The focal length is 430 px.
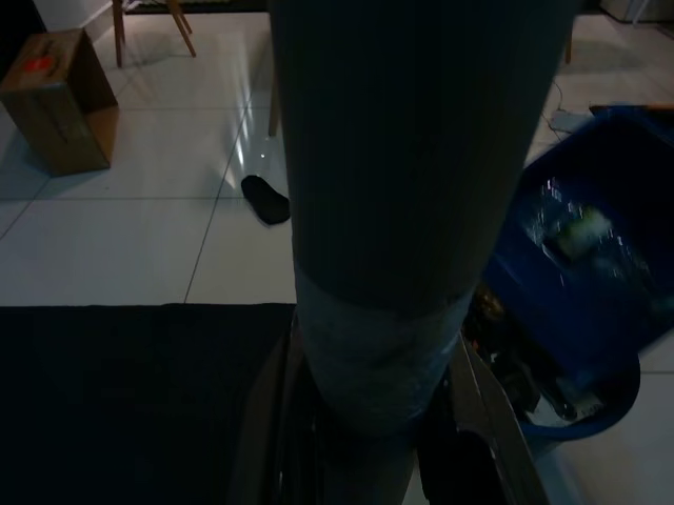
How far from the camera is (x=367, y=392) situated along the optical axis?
0.201 ft

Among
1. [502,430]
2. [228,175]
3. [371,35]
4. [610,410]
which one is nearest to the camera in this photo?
[371,35]

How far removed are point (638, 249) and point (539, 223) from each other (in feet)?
0.38

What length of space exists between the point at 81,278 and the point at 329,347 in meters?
1.02

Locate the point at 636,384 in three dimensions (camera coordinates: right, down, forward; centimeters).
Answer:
(34.1, 14.9, 47.9)

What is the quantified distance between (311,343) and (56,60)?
1388mm

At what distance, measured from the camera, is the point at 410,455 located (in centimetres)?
7.8

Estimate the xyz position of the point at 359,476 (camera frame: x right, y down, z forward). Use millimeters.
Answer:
(4, 39, 75)

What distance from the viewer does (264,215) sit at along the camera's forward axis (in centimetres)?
104.1

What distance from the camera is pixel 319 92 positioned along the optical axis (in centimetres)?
4.5

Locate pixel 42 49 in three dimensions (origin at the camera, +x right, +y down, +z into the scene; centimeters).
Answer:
(-80.8, -56.1, 117.4)

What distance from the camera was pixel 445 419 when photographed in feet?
0.22

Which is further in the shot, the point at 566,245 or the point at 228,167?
the point at 228,167

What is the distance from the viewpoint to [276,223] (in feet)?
3.38

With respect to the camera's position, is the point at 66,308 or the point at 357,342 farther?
the point at 66,308

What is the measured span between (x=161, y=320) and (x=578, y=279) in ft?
2.36

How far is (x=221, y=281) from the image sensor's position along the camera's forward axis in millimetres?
905

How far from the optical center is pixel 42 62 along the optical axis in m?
1.11

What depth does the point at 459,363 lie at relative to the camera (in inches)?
2.87

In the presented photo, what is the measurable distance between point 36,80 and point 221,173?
0.48 meters

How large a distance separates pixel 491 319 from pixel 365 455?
53.9 cm

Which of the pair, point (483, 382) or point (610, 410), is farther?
point (610, 410)

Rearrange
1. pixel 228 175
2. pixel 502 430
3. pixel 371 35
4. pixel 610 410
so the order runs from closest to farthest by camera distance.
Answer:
pixel 371 35 < pixel 502 430 < pixel 610 410 < pixel 228 175
